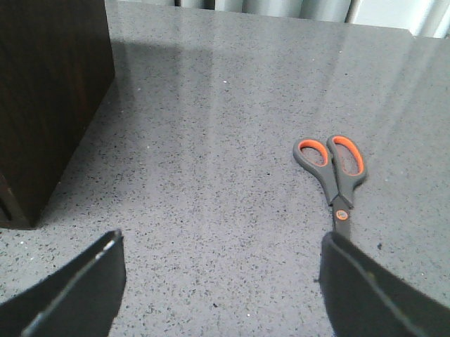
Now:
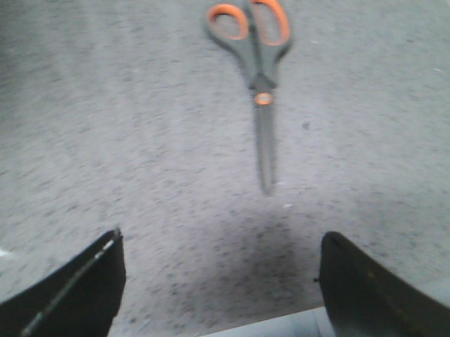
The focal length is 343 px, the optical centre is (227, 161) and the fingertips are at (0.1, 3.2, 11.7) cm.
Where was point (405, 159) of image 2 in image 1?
out of view
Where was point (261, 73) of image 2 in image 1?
[340, 194]
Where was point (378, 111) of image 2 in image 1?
[449, 248]
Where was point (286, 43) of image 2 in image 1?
[362, 176]
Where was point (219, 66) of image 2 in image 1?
[304, 184]
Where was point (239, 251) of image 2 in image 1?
out of view
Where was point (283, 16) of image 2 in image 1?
[359, 156]
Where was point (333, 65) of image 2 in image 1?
[404, 201]
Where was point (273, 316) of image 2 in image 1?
out of view
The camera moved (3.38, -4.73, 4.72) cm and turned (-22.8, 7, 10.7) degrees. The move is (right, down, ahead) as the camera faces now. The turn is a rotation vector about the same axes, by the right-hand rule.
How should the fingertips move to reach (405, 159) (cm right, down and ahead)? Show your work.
Same point in image 1: out of view, so can't triangulate
Depth ≈ 28.5 cm
Right of the camera ≈ 14.6 cm
Down from the camera ≈ -0.1 cm
Offset = (right, down, depth) − fingertips = (14.6, -0.1, 28.5) − (0.1, 3.2, 11.7) = (14.5, -3.3, 16.8) cm
Between the fingers? no
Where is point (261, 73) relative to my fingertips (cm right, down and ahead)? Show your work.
Same point in image 1: (340, 194)
Lens distortion: small
Corrected for the turn = (340, 194) rotated by (22.8, -7, -10.7) degrees = (291, 37)
Disparity in y = 37 − 73 = -36 px
Pixels from centre = 37 − 161 = -124 px
Depth = (focal length × move down − pixels from centre × move ahead) ÷ disparity = (343 × (-4.73) − (-124) × 4.72) ÷ (-36) = (-1622.39 − (-585.28)) ÷ (-36) = -1037.11 ÷ (-36) = 28.8 cm
Right of the camera = (x − centre x) × depth ÷ focal length = (261 − 227) × 28.8 ÷ 343 = 2.9 cm
Down from the camera = (y − centre y) × depth ÷ focal length = (73 − 161) × 28.8 ÷ 343 = -7.4 cm
Offset = (right, down, depth) − fingertips = (2.9, -7.4, 28.8) − (0.1, 3.2, 11.7) = (2.8, -10.6, 17.1) cm
Between the fingers? no
